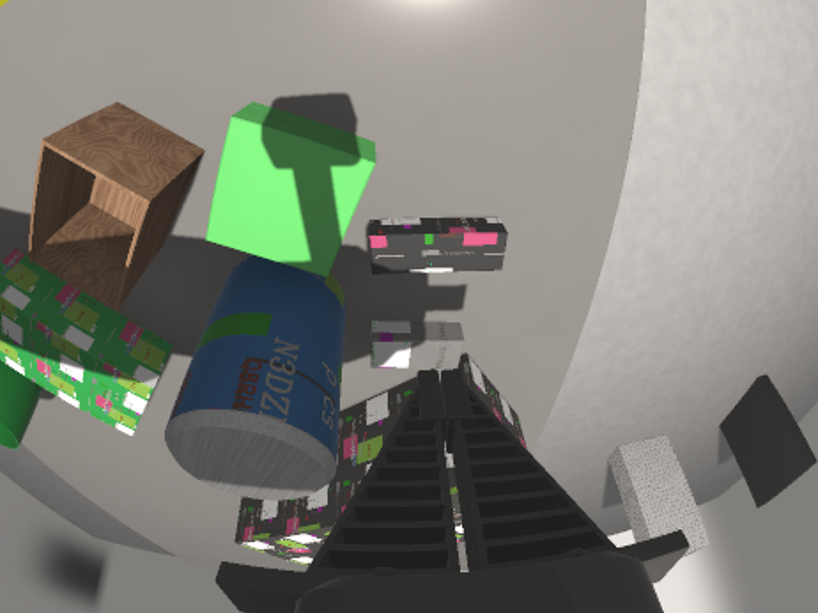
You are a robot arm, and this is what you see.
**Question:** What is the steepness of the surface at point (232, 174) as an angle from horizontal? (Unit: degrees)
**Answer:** About 0°.

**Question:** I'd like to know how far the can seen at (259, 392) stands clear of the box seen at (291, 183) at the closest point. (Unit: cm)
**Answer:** About 1.0 cm.

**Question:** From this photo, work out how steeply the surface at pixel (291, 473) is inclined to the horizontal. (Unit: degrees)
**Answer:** About 0°.

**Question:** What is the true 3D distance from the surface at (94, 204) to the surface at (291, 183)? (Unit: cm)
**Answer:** About 13.2 cm.

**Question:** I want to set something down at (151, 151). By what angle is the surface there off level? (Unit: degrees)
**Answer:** About 90°.

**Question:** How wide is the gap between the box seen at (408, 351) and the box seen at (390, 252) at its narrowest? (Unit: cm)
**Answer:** About 4.6 cm.

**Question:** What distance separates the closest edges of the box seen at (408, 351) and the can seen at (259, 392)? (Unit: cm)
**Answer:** About 1.7 cm.

